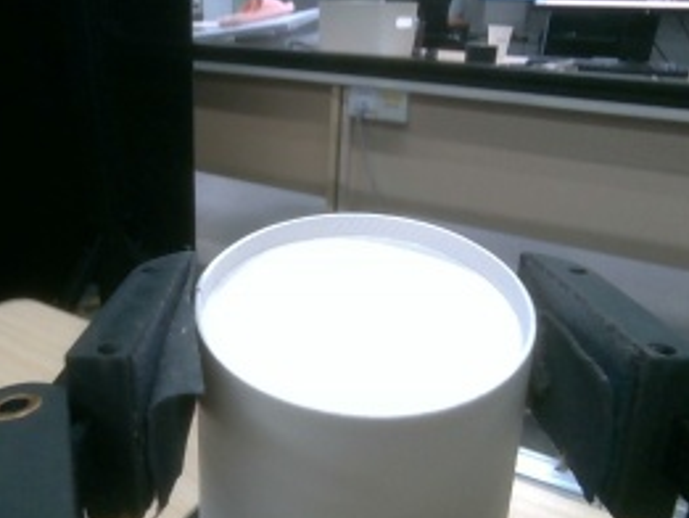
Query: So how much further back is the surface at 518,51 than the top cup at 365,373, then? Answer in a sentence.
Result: The range offset of the surface at 518,51 beyond the top cup at 365,373 is 5.4ft.
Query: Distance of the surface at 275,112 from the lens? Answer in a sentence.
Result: The surface at 275,112 has a depth from the camera of 5.4ft.
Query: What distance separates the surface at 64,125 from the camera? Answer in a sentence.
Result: The range from the camera to the surface at 64,125 is 4.3ft.
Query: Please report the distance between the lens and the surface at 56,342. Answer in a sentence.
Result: The distance between the camera and the surface at 56,342 comes out to 1.4ft.
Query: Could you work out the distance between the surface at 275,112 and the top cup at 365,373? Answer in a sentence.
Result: The real-world distance between the surface at 275,112 and the top cup at 365,373 is approximately 5.4ft.
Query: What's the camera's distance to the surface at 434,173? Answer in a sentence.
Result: The z-distance from the camera to the surface at 434,173 is 5.0ft.
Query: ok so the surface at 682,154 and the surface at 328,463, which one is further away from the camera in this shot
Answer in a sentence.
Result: As for the surface at 682,154 and the surface at 328,463, the farther away is the surface at 682,154.
